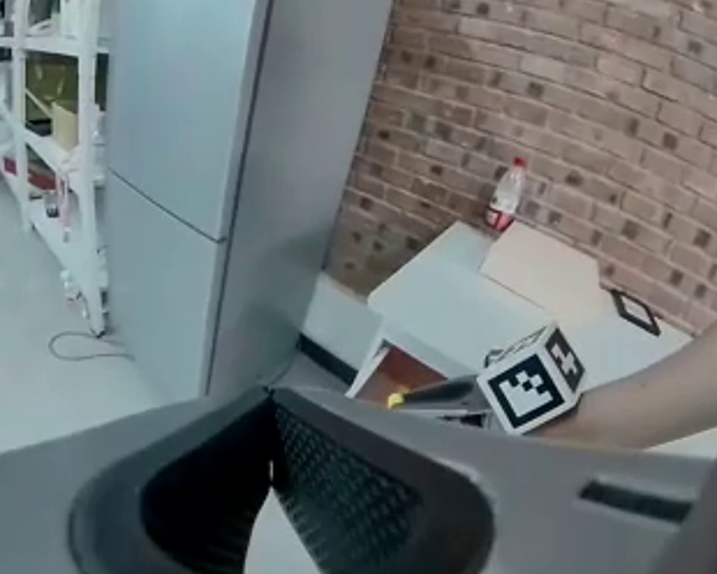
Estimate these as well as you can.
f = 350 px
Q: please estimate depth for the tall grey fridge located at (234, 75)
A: 489 mm.
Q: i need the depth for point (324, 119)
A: 783 mm.
